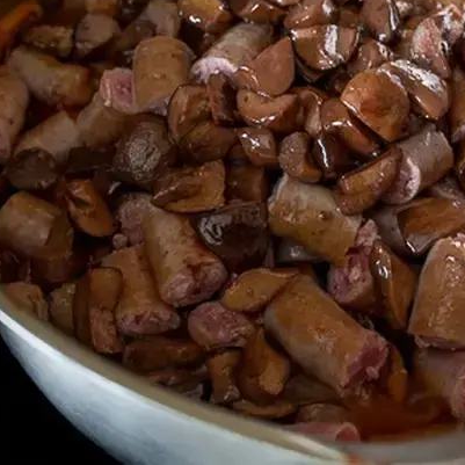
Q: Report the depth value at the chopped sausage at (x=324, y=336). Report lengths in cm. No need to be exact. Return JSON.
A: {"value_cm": 45}
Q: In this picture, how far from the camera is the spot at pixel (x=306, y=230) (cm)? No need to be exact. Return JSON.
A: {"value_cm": 48}
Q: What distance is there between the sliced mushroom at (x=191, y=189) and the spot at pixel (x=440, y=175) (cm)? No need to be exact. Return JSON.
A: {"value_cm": 9}
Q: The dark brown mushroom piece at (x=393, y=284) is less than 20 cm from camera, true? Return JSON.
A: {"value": false}
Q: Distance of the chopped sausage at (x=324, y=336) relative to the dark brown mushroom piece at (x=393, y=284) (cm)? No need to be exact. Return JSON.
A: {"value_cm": 3}
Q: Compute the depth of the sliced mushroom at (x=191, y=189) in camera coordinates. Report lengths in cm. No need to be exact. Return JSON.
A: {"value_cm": 48}
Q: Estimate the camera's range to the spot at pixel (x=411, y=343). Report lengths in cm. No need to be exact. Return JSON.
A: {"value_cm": 47}
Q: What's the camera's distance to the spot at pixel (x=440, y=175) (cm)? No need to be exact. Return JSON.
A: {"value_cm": 50}
